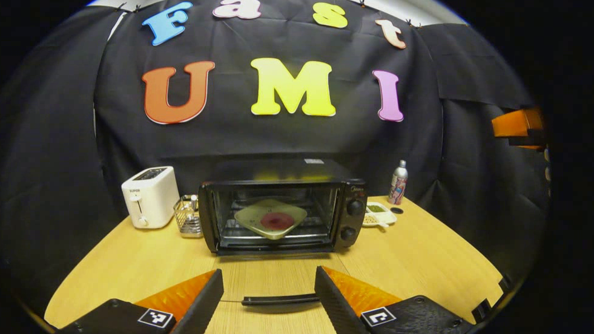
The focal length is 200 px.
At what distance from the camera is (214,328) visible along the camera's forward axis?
6.60 inches

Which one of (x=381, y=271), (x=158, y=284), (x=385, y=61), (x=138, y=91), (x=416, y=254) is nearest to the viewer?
(x=158, y=284)

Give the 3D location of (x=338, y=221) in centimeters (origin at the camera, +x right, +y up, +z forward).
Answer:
(8.6, -12.1, 37.0)

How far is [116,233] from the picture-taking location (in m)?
0.338

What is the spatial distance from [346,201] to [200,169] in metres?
0.549

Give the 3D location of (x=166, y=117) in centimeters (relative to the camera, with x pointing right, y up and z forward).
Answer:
(-47.8, 23.2, 58.8)

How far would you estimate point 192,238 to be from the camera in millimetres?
399

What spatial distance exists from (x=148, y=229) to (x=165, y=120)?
1.495 ft

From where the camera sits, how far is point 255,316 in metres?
0.208

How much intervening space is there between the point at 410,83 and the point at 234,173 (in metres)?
0.972

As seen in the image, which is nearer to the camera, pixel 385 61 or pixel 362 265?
pixel 362 265

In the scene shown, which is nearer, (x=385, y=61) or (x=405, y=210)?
(x=405, y=210)

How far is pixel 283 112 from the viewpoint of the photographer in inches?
27.64

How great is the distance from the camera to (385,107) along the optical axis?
0.784m

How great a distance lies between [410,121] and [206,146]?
93.2 centimetres

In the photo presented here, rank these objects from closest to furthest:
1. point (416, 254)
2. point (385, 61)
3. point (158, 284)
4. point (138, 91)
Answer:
1. point (158, 284)
2. point (416, 254)
3. point (138, 91)
4. point (385, 61)

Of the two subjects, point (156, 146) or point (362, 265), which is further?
point (156, 146)

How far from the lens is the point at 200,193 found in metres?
0.311

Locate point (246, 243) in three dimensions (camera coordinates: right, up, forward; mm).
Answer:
(-102, -179, 360)

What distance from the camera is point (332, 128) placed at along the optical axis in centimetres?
75.3

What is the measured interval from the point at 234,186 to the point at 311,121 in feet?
1.650

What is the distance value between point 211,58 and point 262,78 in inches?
9.06

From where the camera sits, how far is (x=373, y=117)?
0.784 meters
